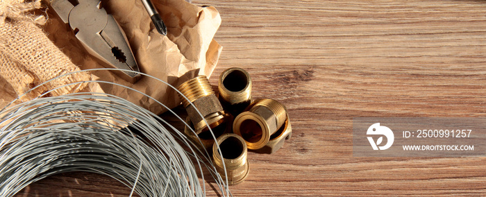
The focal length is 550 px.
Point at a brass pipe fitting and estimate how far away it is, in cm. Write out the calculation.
Location: (201, 103)
Edge pixels: (191, 79), (212, 127)
Size in the image = √((212 − 191)² + (127 − 79)²) = 52 px
Physical size ≈ 3.7 cm
Depth = focal length × physical size / size in the image = 550 × 3.7 / 52 = 39.1 cm
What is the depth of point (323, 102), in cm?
44.0
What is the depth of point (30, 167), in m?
0.394
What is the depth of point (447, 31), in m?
0.470
